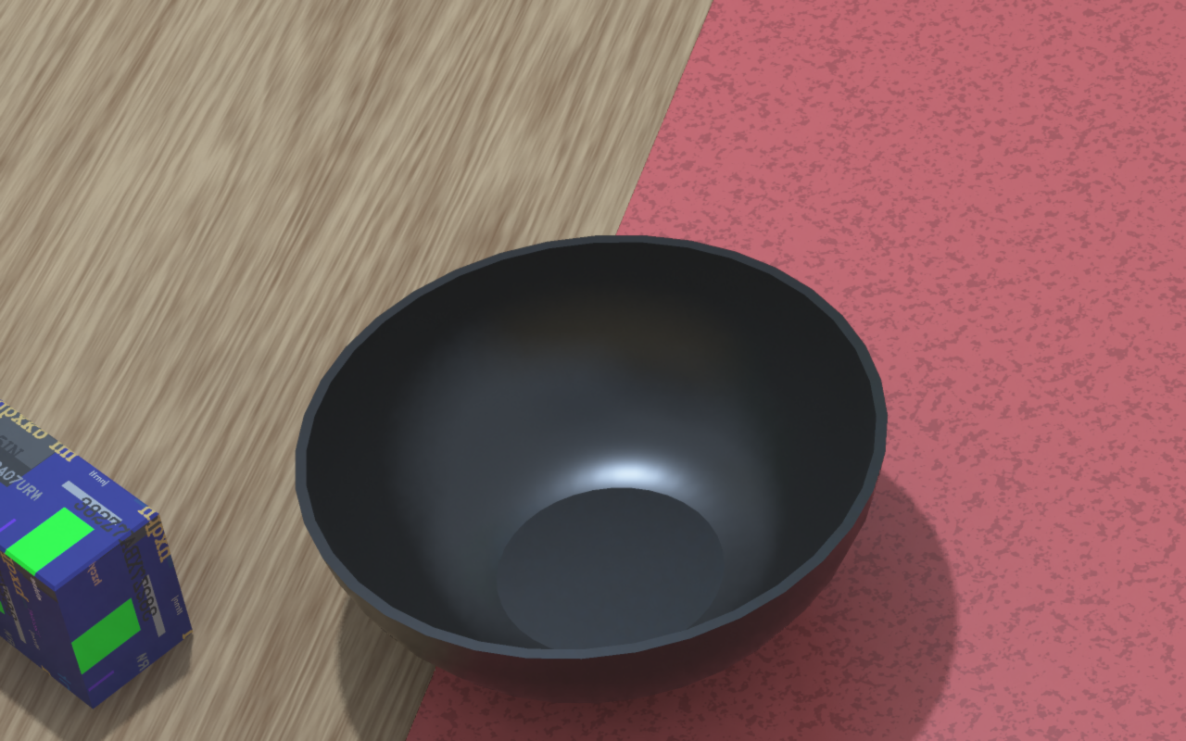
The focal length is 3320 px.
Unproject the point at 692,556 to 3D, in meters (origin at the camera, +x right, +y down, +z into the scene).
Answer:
(0.027, 0.050, 0.903)

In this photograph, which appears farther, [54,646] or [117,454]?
[117,454]

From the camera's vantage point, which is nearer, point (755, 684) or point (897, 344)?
point (755, 684)

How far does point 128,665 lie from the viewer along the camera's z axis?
89.3 centimetres

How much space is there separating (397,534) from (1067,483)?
0.184 metres

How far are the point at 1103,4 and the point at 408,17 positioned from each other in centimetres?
22.7

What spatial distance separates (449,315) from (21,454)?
123 mm

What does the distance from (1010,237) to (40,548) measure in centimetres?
30.6

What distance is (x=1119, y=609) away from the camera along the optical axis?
2.882 ft

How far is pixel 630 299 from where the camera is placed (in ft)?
3.041

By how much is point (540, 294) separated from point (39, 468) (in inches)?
5.76

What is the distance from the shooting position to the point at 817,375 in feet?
2.949

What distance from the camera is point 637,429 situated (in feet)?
3.055

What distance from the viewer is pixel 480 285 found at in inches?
36.22

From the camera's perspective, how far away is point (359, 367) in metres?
0.901

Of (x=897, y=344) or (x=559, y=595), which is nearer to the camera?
(x=559, y=595)

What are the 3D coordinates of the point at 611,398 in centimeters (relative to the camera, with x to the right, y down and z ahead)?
(0.5, 0.8, 93.3)

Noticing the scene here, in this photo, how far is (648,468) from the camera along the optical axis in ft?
3.041

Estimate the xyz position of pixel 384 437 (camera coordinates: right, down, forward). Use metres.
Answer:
(-0.057, 0.018, 0.909)

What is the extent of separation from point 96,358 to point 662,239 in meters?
0.186

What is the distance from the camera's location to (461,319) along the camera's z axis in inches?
36.29
